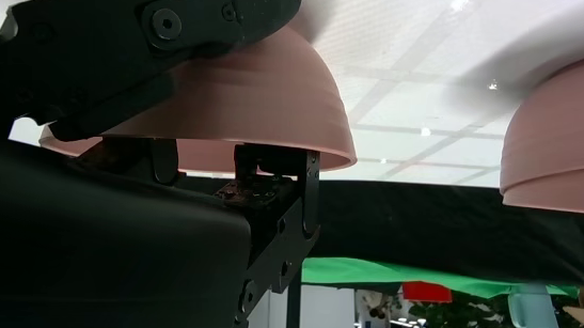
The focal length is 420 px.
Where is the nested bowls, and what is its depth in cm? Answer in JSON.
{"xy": [554, 149], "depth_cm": 19.2}
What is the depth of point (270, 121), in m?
0.120
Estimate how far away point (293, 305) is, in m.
0.831
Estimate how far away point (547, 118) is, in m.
0.204
